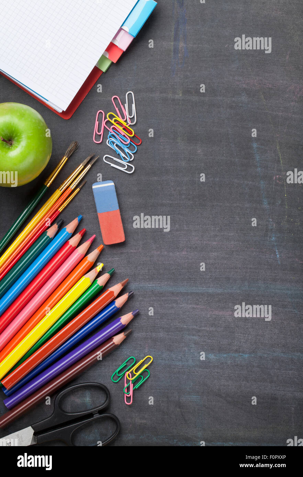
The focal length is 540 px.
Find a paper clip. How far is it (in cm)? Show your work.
Position in the image: (127, 109)
Edges: (128, 91), (132, 125)
Span in pixels = √((132 − 128)² + (125 − 91)²) = 34 px
Actual span ≈ 3.0 cm
Distance from the camera = focal length × actual span / span in pixels = 540 × 3.0 / 34 = 47.6 cm
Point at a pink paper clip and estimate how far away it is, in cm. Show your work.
Position in the image: (130, 391)
Edges: (126, 371), (128, 405)
Span in pixels = √((128 − 126)² + (405 − 371)²) = 34 px
Actual span ≈ 2.9 cm
Distance from the camera = focal length × actual span / span in pixels = 540 × 2.9 / 34 = 46.1 cm
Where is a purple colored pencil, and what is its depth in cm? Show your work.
Position in the image: (69, 359)
Edges: (5, 405), (138, 309)
Span in pixels = √((138 − 5)² + (405 − 309)²) = 164 px
Actual span ≈ 13.5 cm
Distance from the camera = focal length × actual span / span in pixels = 540 × 13.5 / 164 = 44.5 cm
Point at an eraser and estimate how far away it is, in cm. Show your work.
Position in the image: (108, 212)
Edges: (102, 182), (114, 243)
Span in pixels = √((114 − 102)² + (243 − 182)²) = 62 px
Actual span ≈ 5.2 cm
Distance from the camera = focal length × actual span / span in pixels = 540 × 5.2 / 62 = 45.3 cm
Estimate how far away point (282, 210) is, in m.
0.467
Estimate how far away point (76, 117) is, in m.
0.462
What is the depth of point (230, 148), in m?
0.464
